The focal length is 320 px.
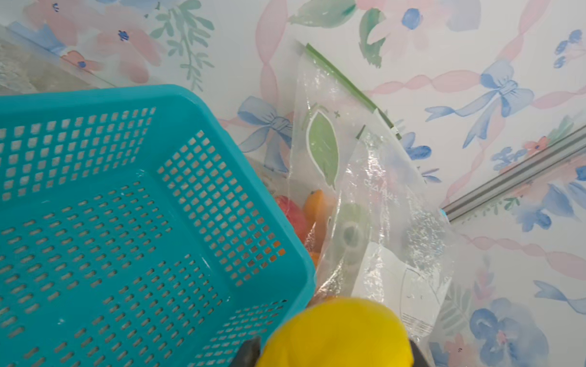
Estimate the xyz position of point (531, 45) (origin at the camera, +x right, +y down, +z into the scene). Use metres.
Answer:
(0.386, -0.209, 0.471)

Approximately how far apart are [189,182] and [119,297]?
131mm

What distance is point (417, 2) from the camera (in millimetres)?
415

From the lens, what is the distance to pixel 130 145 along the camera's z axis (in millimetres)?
367

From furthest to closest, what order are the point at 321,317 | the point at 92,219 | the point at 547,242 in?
1. the point at 547,242
2. the point at 92,219
3. the point at 321,317

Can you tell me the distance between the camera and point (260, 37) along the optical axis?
0.44 metres

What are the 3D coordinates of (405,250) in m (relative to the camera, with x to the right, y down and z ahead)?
(0.150, 0.082, 0.416)

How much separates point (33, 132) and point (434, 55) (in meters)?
0.49

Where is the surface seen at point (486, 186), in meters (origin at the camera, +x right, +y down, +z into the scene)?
(0.467, 0.007, 0.728)

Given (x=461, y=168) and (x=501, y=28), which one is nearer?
(x=501, y=28)

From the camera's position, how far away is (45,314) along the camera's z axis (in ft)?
0.95

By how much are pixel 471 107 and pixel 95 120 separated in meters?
0.57

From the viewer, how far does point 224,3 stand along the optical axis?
40.1 centimetres

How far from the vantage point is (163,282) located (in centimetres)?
36.6

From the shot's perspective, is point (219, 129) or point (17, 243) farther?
point (219, 129)

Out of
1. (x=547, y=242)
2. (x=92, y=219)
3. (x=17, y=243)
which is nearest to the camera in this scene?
(x=17, y=243)

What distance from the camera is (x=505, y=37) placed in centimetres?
45.8

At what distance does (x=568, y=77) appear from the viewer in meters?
0.52

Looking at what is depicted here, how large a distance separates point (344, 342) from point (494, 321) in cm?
75.3

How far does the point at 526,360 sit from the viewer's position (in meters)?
0.59

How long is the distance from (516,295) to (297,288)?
21.62 inches

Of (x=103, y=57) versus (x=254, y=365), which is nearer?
(x=254, y=365)

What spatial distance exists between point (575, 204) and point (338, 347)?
781 mm
